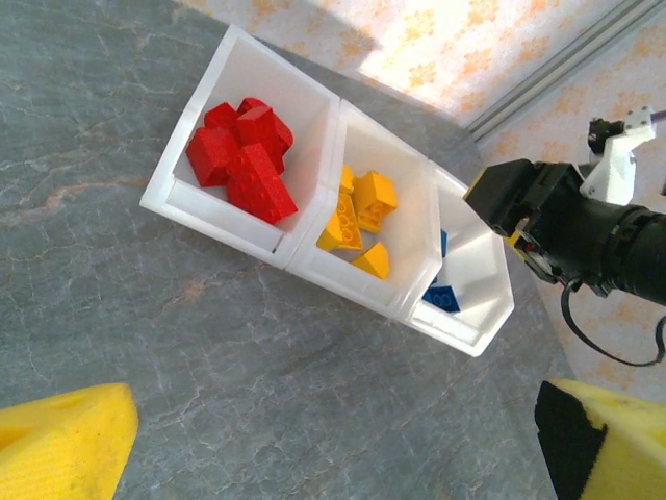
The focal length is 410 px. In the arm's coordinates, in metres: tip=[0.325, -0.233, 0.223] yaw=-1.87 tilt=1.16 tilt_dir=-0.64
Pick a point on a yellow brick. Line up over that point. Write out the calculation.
Yellow brick: at (373, 260)
Going straight down, the gripper lands at: (115, 474)
Error right in the picture ≈ 0.174 m
Error up in the picture ≈ 0.189 m
Picture right, in the arm's axes = (cos(yaw), sin(yaw)) = (cos(-1.87), sin(-1.87)) = (-0.295, -0.956)
Picture up, in the arm's axes = (-sin(yaw), cos(yaw)) = (0.956, -0.295)
Move = error right × picture right + error up × picture up = 0.174 × (-0.295, -0.956) + 0.189 × (0.956, -0.295) = (0.129, -0.222) m
Target = tip + move = (0.325, -0.233) + (0.129, -0.222) = (0.454, -0.455) m
Distance to move = √(0.129² + (-0.222)²) = 0.257 m
Lined up before moving (within 0.02 m)? 0.257 ≥ 0.02, so no
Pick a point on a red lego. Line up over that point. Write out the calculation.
Red lego: at (211, 150)
Going straight down, the gripper lands at: (115, 474)
Error right in the picture ≈ 0.003 m
Error up in the picture ≈ 0.234 m
Picture right, in the arm's axes = (cos(yaw), sin(yaw)) = (cos(-1.87), sin(-1.87)) = (-0.295, -0.956)
Picture up, in the arm's axes = (-sin(yaw), cos(yaw)) = (0.956, -0.295)
Move = error right × picture right + error up × picture up = 0.003 × (-0.295, -0.956) + 0.234 × (0.956, -0.295) = (0.223, -0.072) m
Target = tip + move = (0.325, -0.233) + (0.223, -0.072) = (0.548, -0.305) m
Distance to move = √(0.223² + (-0.072)²) = 0.234 m
Lined up before moving (within 0.02 m)? 0.234 ≥ 0.02, so no
